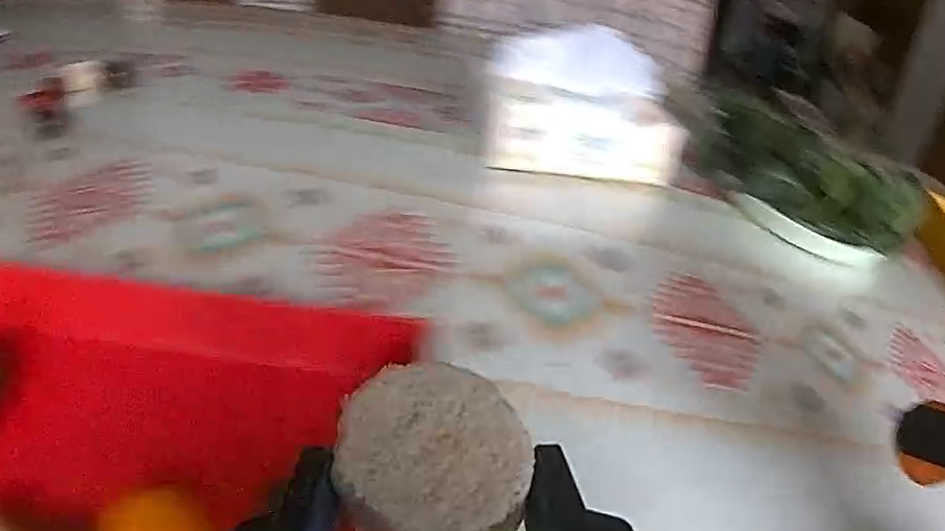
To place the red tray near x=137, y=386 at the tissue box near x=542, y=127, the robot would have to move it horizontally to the right in the image.
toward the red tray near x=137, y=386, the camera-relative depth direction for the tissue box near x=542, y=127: closer
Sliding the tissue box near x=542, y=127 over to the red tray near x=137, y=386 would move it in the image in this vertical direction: down.
